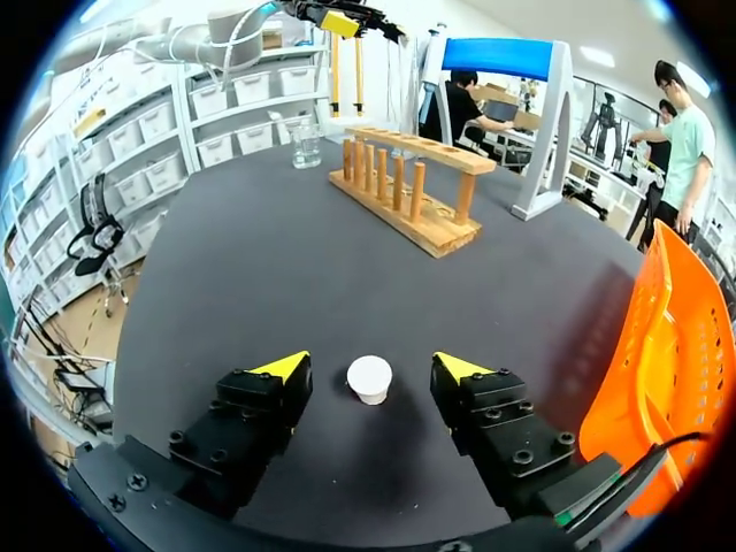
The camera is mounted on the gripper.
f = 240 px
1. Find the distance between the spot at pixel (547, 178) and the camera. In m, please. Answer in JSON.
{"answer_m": 1.350}
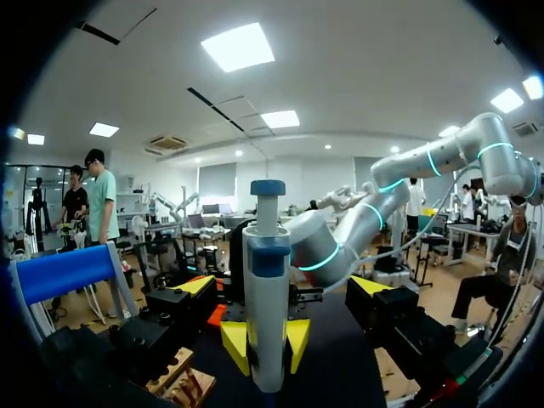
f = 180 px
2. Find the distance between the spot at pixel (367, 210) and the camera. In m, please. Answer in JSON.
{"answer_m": 0.432}
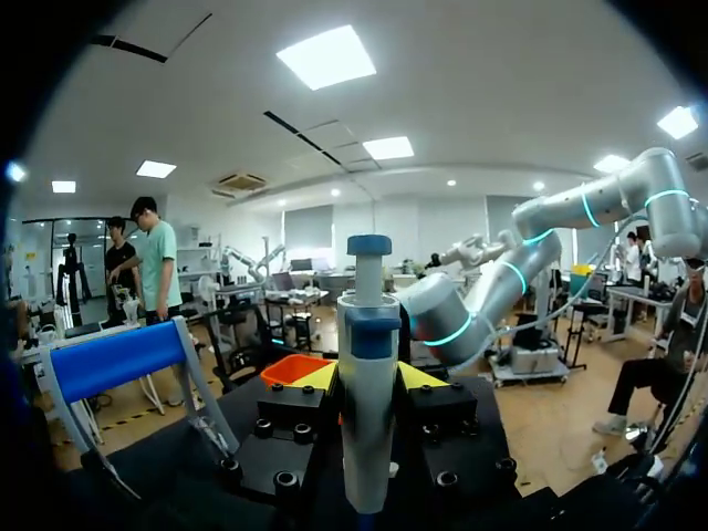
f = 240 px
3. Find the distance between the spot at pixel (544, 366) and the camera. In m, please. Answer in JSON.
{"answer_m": 1.520}
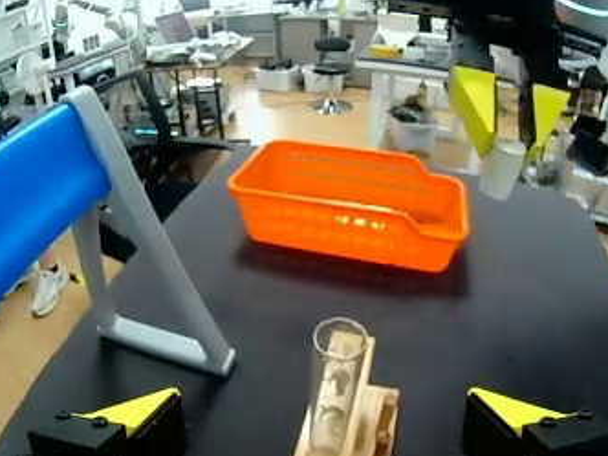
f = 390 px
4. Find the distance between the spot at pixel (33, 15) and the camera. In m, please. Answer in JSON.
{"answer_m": 3.265}
